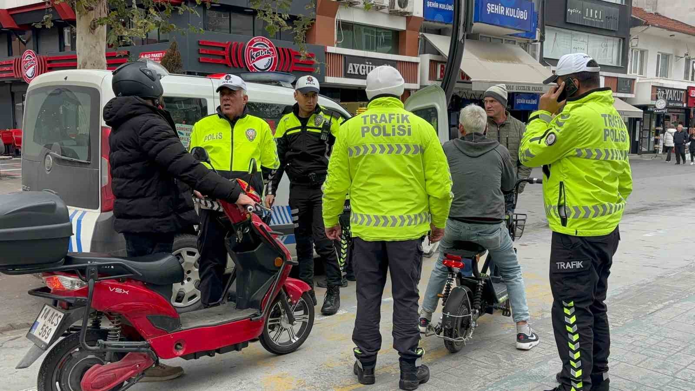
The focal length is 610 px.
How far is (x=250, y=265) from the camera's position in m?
4.25

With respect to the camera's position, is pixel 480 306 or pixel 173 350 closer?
pixel 173 350

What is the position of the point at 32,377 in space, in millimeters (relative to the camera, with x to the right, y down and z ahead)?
(-2069, 1198, 4035)

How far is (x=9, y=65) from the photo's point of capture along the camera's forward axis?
859 inches

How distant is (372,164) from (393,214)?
0.33 m

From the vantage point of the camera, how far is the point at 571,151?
11.0 ft

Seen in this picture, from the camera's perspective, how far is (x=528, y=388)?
3.86 m

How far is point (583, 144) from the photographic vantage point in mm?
3340

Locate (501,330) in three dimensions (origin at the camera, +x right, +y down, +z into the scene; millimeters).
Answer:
(1263, 1107, 5035)

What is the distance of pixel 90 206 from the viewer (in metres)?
5.01

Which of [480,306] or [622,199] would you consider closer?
[622,199]

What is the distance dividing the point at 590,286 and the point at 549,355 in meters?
1.26

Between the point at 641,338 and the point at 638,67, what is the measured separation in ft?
103

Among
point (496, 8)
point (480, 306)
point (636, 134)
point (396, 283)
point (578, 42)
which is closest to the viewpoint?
point (396, 283)

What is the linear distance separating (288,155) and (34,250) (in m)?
2.98

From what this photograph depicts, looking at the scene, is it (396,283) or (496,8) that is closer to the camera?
(396,283)

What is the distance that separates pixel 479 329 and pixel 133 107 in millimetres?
3189

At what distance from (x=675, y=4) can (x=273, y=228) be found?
40.5 meters

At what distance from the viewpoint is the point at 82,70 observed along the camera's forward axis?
16.9 ft

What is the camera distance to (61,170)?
524 cm

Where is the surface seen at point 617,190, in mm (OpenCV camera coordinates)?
(1563, -26, 3547)

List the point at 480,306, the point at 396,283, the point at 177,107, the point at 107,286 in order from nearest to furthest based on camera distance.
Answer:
the point at 107,286, the point at 396,283, the point at 480,306, the point at 177,107

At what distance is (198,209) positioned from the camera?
4793 mm
